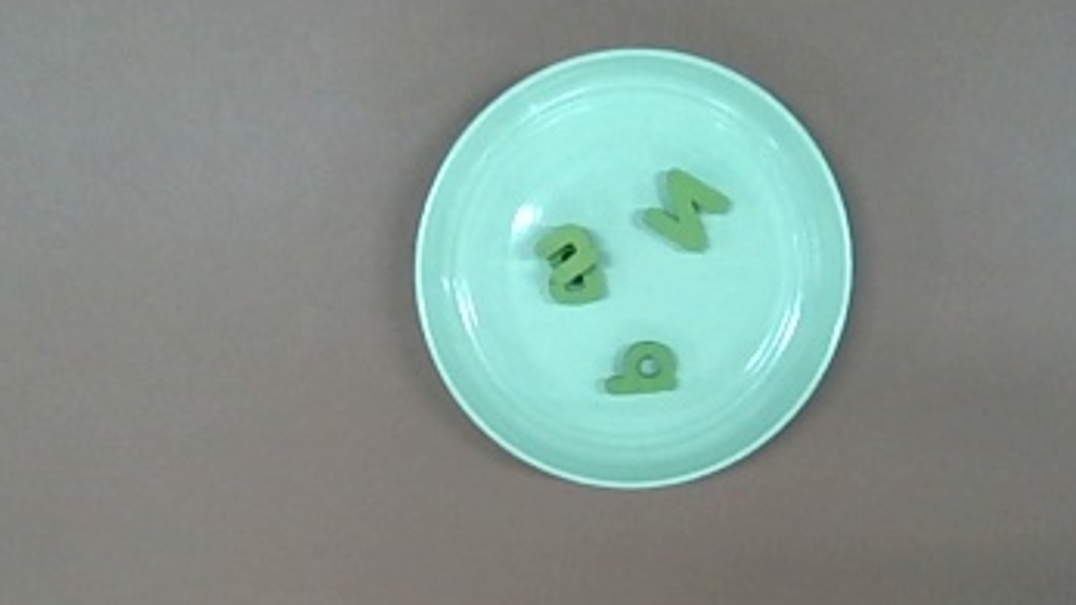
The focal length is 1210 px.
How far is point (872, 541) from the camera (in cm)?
59.7
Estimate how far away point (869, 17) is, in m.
0.548
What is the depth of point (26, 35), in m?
0.569
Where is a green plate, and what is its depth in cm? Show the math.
Position in the image: (466, 336)
Edges: (417, 269), (854, 269)
Size in the image = 854 - 417 = 437 px
Real size ≈ 20.0 cm
Depth = focal length * real size / size in the image = 1210 * 20.0 / 437 = 55.4 cm
